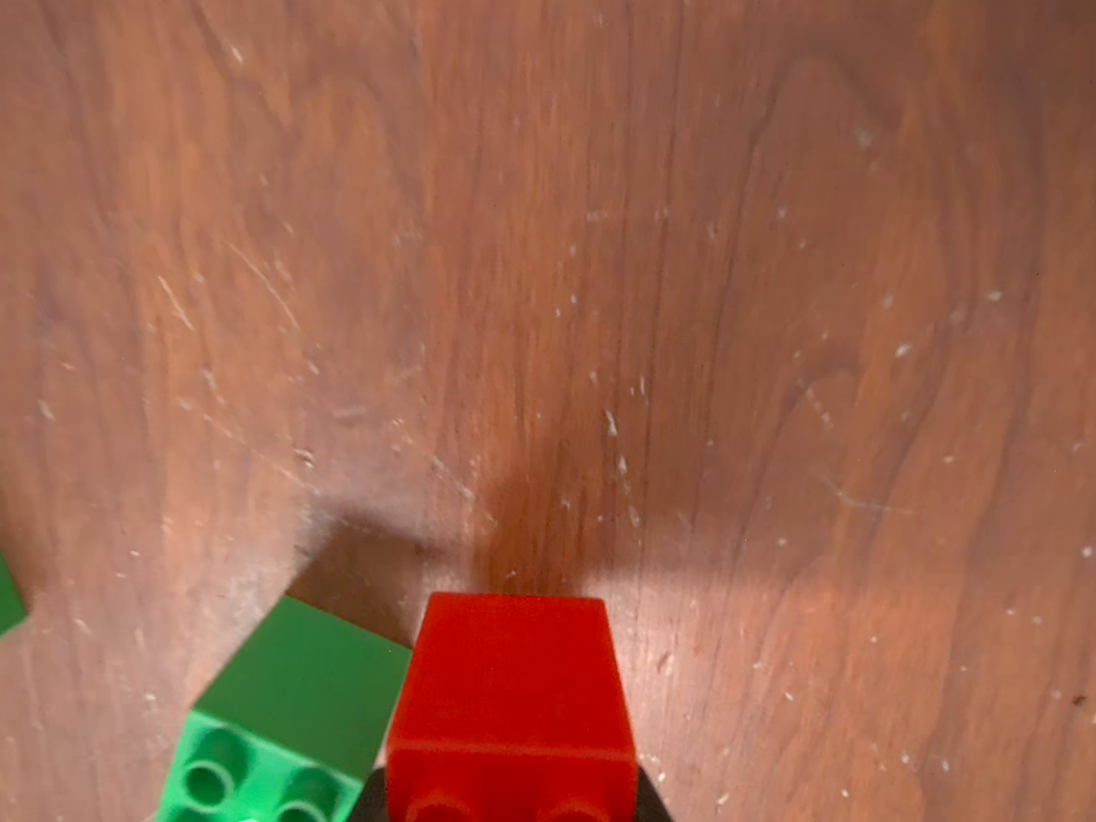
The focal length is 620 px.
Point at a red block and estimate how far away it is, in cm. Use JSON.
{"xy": [513, 766], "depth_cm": 7.6}
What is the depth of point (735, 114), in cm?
11.3
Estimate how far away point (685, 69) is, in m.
0.112
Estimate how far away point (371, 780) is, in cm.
9.1
